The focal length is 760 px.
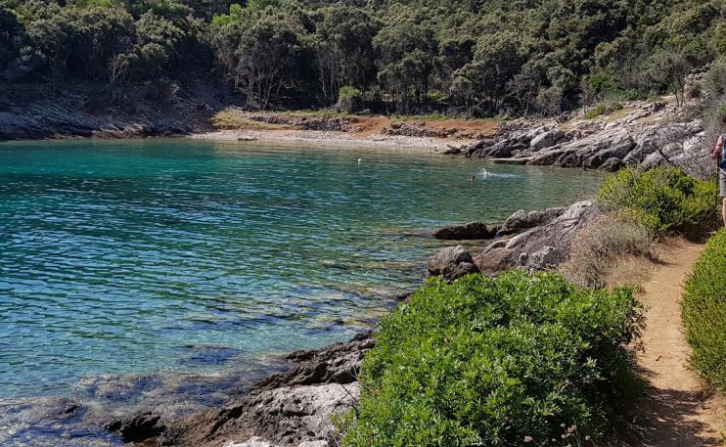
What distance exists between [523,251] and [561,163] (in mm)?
39782

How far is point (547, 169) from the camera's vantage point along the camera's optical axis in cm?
5781

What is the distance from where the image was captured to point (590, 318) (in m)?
8.44

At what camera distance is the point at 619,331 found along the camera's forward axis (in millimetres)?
8845

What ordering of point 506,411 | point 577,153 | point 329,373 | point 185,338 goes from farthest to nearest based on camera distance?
point 577,153 → point 185,338 → point 329,373 → point 506,411

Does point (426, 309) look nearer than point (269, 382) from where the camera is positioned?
Yes

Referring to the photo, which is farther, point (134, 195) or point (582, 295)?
point (134, 195)

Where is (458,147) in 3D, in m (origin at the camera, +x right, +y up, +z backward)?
(8.59, 7.01, -72.54)

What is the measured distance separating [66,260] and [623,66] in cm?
6603

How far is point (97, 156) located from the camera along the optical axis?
60.8 m

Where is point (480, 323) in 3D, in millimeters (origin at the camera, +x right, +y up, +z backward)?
(1251, -1085, -8479)

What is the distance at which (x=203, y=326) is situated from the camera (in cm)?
1654

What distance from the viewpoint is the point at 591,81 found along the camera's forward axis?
7799cm

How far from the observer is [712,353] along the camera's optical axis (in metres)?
9.27

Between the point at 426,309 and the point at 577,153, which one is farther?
the point at 577,153

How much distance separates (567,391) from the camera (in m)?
7.36

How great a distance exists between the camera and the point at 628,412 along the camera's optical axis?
28.6 feet

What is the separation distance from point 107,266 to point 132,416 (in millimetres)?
10909

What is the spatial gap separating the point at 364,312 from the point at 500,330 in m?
10.3

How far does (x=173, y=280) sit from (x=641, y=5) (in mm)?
74606

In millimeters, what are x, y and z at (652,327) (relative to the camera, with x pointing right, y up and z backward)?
(4460, -1634, -12610)

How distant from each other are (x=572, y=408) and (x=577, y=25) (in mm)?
82855

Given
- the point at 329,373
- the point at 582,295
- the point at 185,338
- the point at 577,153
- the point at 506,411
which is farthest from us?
the point at 577,153
